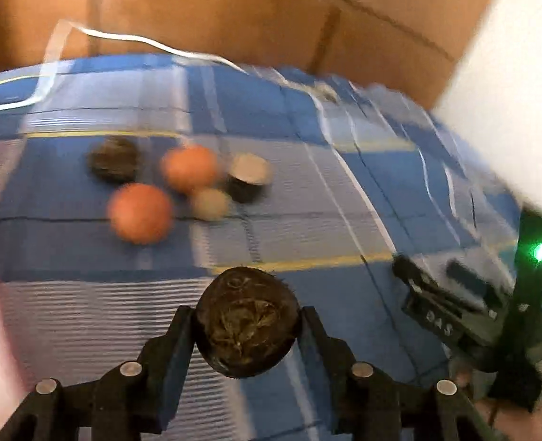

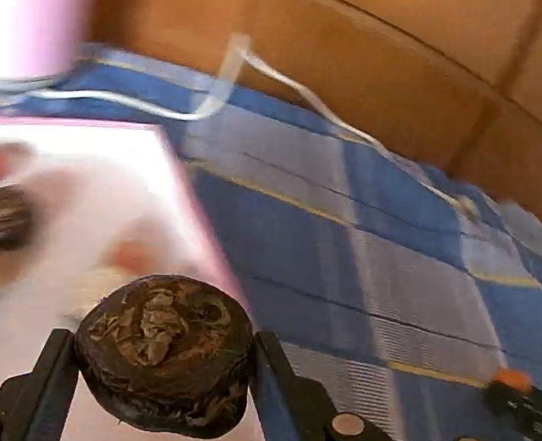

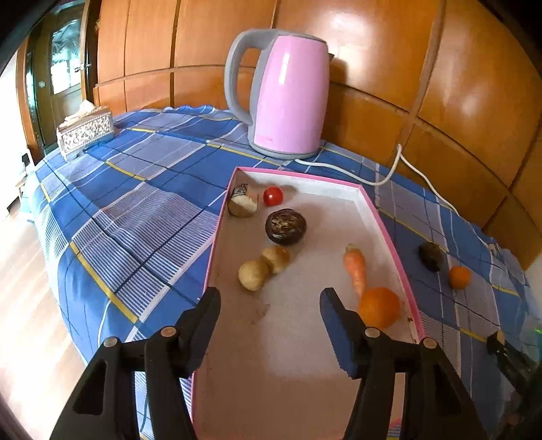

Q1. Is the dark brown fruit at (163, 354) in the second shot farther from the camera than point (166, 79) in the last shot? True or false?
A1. False

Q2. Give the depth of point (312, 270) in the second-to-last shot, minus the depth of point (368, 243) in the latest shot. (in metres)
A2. 0.100

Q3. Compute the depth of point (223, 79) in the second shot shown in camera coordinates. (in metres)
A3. 0.547

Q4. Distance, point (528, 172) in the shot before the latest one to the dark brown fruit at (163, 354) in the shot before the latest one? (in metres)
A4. 0.770

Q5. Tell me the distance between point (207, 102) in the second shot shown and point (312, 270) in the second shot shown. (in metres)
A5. 0.238

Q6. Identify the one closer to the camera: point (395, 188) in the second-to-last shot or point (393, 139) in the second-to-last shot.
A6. point (395, 188) in the second-to-last shot

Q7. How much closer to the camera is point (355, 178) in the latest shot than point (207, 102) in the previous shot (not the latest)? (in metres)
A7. 0.115

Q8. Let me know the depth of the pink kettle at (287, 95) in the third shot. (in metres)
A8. 0.279

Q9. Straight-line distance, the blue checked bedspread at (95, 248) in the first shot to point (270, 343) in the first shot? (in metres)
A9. 0.134

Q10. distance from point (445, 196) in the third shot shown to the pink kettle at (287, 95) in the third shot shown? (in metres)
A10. 0.473

